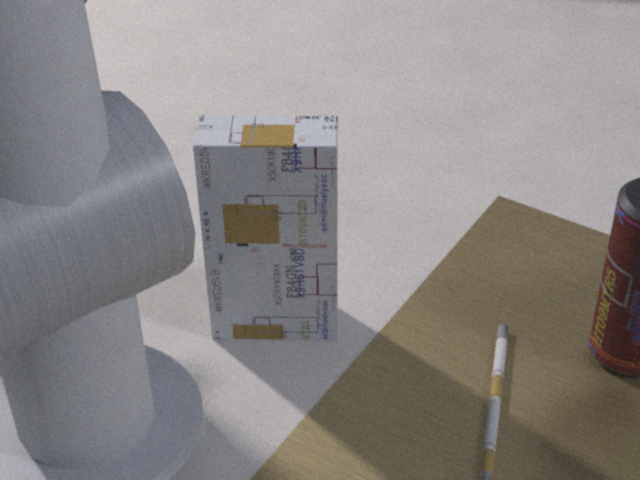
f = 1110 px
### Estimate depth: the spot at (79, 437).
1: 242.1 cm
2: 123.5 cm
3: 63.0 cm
3

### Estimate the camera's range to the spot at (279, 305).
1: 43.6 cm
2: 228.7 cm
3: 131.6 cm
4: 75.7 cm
4

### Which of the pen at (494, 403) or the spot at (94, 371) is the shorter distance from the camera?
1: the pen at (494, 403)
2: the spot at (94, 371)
2

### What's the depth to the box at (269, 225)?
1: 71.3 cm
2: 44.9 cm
1

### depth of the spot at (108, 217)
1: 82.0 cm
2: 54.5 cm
2

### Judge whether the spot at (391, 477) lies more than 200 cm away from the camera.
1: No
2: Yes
1

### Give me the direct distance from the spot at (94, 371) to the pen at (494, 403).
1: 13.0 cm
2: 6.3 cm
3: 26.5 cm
3

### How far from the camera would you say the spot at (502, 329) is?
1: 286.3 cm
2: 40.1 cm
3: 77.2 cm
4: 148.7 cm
3

